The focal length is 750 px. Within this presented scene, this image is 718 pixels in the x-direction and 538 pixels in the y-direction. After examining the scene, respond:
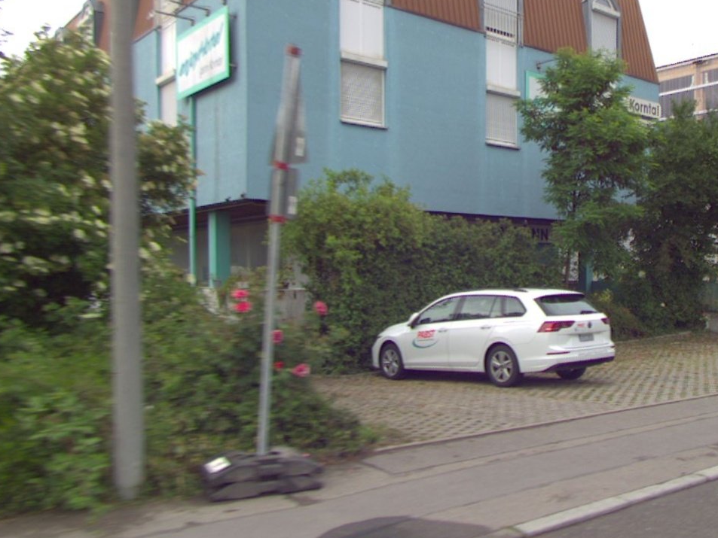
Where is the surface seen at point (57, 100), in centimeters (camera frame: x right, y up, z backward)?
(-365, 199, -977)

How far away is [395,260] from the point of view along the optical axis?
14.5m

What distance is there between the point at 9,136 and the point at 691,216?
16799 mm

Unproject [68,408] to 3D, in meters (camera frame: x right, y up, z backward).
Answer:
(-2.03, -0.96, -5.58)

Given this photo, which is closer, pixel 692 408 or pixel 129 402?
pixel 129 402

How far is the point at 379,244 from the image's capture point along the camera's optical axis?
47.4 ft

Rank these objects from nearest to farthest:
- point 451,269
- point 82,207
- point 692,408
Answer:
point 692,408 → point 82,207 → point 451,269

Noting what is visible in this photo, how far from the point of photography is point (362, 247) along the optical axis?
565 inches

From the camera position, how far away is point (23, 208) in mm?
8871

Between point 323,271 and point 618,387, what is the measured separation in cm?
653

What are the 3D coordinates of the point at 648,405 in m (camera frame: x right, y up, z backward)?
(3.35, -1.53, -8.28)

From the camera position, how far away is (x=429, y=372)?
44.3 feet

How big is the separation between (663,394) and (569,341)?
1.58 metres

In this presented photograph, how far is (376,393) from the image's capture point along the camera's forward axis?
1085 centimetres

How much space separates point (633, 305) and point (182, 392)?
16.6 metres

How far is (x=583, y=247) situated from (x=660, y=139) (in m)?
4.13

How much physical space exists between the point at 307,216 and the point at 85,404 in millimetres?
9026

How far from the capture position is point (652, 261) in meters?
19.6

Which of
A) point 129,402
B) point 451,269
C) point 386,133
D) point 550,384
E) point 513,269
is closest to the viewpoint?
point 129,402

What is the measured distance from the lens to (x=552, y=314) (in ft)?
34.1

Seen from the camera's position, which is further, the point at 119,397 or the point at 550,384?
the point at 550,384

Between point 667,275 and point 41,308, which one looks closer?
point 41,308

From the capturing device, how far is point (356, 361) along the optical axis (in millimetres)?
14108
